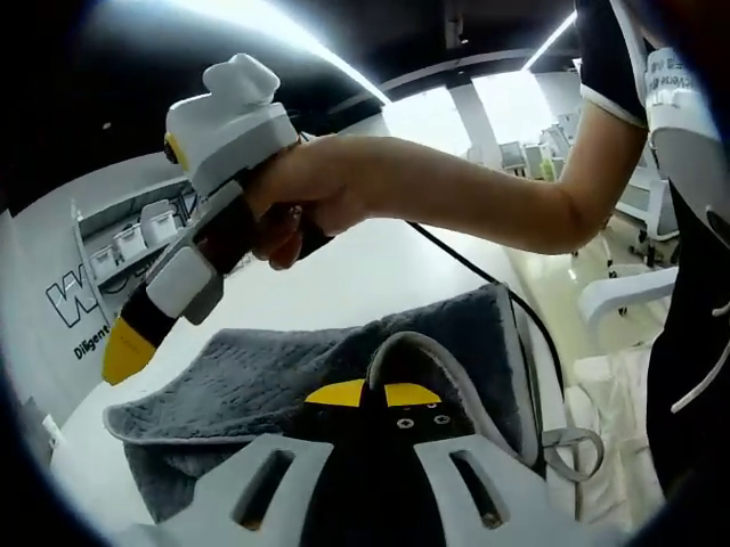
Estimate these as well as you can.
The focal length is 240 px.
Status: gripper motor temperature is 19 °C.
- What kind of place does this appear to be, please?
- An indoor lab or office workspace
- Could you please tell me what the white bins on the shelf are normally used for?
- They are normally used for storing and organising small items.
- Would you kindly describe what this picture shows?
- A person's arm holds a white, black and yellow handheld gripper above a quilted grey cloth on a white table, with another gripper's jaws in the foreground and shelves and chairs in the background.
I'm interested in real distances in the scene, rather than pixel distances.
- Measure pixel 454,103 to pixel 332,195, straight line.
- 577.5 centimeters
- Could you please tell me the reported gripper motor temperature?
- 19 °C
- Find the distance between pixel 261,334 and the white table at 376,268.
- 20.0 centimeters
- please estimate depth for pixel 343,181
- 12.4 centimeters
